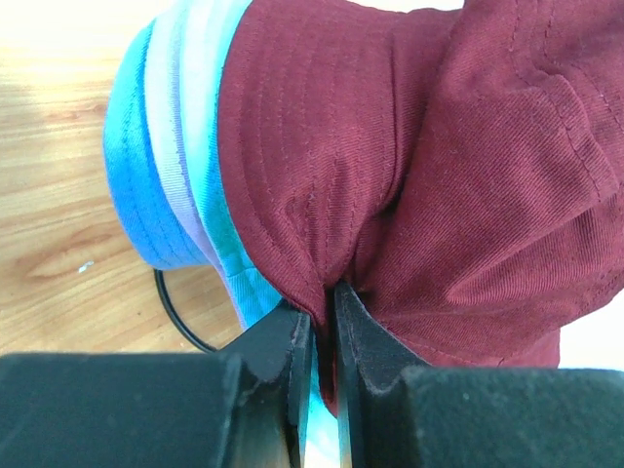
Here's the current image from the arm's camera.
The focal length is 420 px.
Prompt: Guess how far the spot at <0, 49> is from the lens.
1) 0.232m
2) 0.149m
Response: 1

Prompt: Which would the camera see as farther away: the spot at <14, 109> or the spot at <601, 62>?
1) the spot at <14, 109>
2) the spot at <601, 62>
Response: 1

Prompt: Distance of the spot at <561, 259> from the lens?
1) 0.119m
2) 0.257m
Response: 1

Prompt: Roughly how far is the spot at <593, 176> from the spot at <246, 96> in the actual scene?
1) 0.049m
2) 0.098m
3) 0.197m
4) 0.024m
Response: 2

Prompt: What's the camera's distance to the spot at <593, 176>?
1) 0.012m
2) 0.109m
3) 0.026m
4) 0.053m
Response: 2

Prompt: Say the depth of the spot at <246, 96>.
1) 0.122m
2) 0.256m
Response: 1

